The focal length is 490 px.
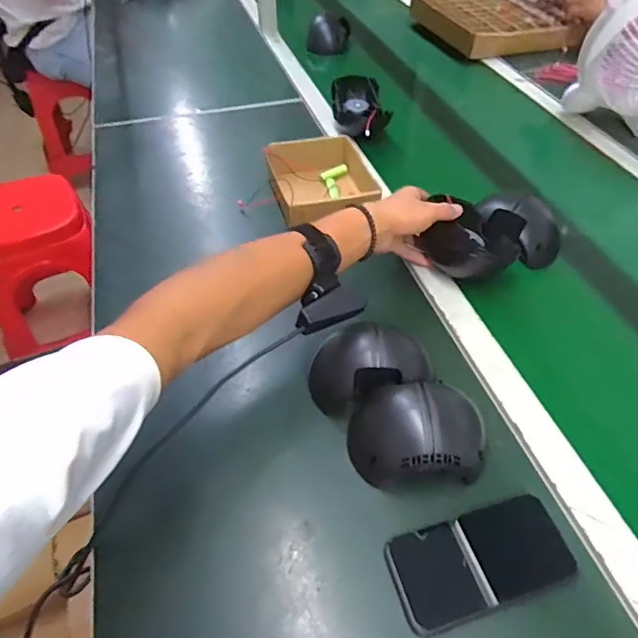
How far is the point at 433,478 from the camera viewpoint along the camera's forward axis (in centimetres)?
45.2

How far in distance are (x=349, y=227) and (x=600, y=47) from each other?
25.67 inches

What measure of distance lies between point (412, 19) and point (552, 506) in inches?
48.03

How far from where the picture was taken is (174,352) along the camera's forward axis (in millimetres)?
377

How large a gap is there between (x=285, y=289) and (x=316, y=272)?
35 mm

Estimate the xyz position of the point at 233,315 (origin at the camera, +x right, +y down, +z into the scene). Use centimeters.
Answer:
(-7.3, -0.3, 42.5)

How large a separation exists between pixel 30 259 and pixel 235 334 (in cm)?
110.4

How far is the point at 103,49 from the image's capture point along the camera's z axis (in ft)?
3.571

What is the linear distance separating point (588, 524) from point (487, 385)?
15.6cm

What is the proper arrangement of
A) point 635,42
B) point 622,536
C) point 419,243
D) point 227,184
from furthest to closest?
point 227,184, point 635,42, point 419,243, point 622,536

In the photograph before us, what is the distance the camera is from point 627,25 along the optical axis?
78.0 centimetres

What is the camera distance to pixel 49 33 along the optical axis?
1.620 meters

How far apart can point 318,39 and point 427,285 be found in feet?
2.624

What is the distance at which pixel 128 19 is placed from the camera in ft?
4.735

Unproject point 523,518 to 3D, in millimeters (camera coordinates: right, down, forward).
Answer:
(181, 176, 435)

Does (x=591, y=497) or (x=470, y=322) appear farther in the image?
(x=470, y=322)

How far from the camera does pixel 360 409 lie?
1.542 feet

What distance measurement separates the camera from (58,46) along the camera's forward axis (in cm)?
167.9

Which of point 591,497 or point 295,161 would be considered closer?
point 591,497

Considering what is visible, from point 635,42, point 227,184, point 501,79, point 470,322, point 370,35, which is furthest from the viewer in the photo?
point 227,184

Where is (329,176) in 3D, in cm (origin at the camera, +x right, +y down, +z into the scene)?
(1.6, -22.5, 77.3)

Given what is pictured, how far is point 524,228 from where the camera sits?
24.86 inches

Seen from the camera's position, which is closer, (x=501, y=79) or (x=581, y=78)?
(x=581, y=78)
